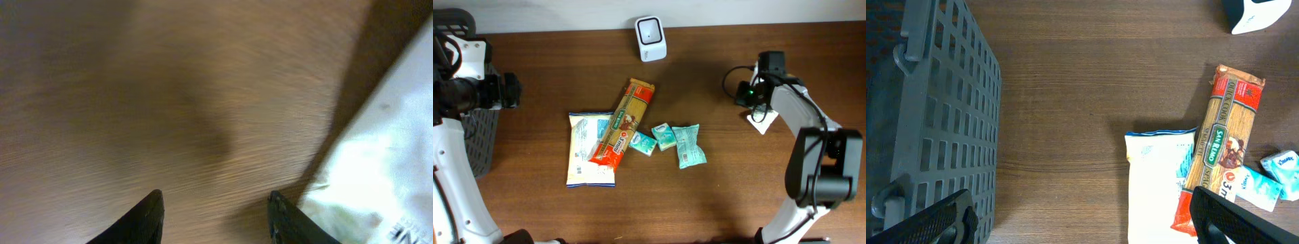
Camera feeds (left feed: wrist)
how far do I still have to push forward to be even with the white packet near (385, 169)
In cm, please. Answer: About 2.9 cm along the axis.
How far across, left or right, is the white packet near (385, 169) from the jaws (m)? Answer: I'd say 0.096 m to the right.
